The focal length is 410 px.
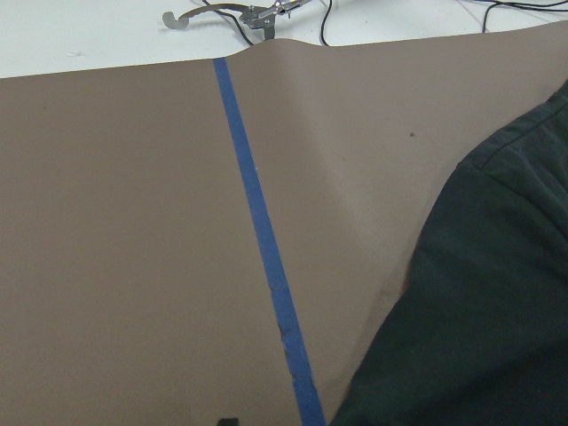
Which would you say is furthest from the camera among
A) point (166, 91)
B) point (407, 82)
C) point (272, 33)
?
point (272, 33)

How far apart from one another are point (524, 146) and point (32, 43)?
1.844ft

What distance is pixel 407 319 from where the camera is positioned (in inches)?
8.05

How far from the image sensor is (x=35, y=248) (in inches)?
8.84

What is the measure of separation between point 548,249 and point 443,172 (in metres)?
0.077

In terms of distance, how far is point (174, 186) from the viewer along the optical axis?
0.255m

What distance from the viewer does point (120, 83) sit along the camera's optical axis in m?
0.312

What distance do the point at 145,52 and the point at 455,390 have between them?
503 mm

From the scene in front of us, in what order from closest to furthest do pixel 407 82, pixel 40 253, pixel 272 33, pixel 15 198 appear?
pixel 40 253
pixel 15 198
pixel 407 82
pixel 272 33

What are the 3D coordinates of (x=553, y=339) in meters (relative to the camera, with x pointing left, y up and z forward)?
(-0.131, -0.061, 0.200)

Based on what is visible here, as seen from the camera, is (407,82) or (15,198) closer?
(15,198)

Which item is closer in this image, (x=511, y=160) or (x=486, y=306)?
(x=486, y=306)

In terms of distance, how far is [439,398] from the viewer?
180 millimetres

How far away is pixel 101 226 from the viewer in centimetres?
23.5

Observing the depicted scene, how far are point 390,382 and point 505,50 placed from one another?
32.3 cm

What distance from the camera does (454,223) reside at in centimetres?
24.3

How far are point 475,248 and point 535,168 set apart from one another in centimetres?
8.2

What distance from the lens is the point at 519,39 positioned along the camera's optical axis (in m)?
0.378

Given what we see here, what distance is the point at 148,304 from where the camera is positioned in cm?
20.8

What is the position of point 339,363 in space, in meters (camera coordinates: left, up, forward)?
(-0.026, -0.070, 0.194)

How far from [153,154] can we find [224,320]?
0.126 m

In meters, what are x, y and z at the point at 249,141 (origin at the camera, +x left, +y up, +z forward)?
(0.024, 0.050, 0.280)

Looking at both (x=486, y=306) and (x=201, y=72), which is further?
(x=201, y=72)
